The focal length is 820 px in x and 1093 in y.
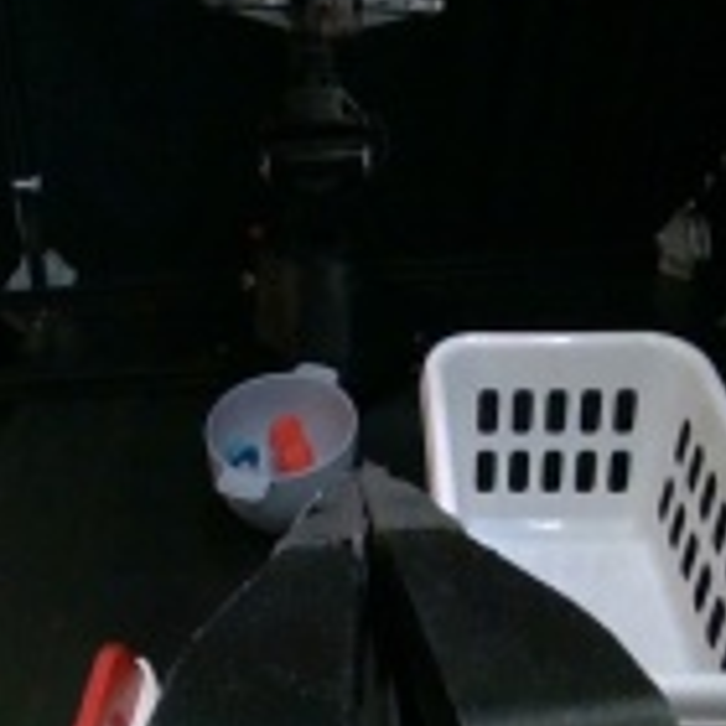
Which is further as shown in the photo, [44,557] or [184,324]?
[184,324]

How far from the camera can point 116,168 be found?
90.1 centimetres

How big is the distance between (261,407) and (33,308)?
33.5 centimetres

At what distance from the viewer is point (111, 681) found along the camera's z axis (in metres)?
0.431

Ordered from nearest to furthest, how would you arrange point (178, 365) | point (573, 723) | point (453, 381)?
point (573, 723)
point (453, 381)
point (178, 365)

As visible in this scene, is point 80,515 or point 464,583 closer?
point 464,583

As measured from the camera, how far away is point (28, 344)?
860 millimetres

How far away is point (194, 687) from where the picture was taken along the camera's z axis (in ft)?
0.262

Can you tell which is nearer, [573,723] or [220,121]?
[573,723]

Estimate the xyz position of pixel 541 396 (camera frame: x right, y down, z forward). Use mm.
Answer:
(132, 19, 609)

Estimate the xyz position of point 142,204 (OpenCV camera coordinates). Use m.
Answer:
(-0.250, -0.134, 0.917)

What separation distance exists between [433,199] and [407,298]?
0.097m

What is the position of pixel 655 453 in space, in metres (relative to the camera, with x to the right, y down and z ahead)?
(0.217, 0.051, 0.612)

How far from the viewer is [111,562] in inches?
24.53

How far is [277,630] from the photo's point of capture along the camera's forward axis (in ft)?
0.297

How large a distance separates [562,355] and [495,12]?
15.50 inches

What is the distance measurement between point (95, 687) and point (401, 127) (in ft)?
2.056

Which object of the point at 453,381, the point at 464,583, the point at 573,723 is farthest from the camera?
the point at 453,381

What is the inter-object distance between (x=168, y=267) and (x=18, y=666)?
472mm

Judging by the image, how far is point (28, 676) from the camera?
1.749 ft

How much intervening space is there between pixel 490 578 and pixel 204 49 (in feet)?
2.730

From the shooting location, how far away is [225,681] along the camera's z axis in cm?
8.1

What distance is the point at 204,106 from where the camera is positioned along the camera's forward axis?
34.88 inches
